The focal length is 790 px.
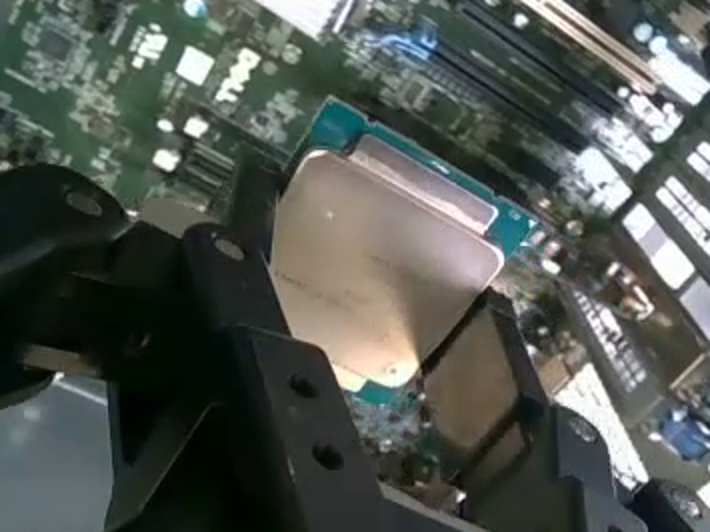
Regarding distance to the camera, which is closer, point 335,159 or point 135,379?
point 135,379

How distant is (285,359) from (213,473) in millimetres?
15

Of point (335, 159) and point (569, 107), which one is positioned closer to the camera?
point (335, 159)

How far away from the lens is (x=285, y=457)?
75 millimetres

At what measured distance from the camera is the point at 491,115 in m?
0.365

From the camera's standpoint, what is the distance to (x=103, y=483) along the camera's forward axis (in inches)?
15.35

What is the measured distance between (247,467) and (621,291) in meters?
0.314

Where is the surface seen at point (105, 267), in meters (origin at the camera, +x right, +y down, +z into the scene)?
(-0.033, 0.000, 0.102)

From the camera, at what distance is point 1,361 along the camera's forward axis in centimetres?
9.5

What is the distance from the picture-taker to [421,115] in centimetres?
36.3

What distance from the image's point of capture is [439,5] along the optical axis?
338 millimetres

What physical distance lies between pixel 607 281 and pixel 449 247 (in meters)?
0.253

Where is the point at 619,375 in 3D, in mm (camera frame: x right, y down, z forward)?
(115, 48, 346)

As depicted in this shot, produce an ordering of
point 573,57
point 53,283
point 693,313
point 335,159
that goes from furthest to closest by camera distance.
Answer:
point 573,57 > point 693,313 > point 335,159 > point 53,283

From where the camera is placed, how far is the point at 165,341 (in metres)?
0.103

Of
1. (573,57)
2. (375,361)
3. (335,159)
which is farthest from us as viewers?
(573,57)

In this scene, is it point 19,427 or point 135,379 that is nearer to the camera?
point 135,379

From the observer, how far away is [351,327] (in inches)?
5.89

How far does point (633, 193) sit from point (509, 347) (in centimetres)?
28.1

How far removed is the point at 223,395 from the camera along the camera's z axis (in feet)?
0.281

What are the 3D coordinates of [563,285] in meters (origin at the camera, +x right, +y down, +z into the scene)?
(0.107, 0.010, 0.410)

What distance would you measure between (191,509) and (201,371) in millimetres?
20

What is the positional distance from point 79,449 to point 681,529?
13.76 inches
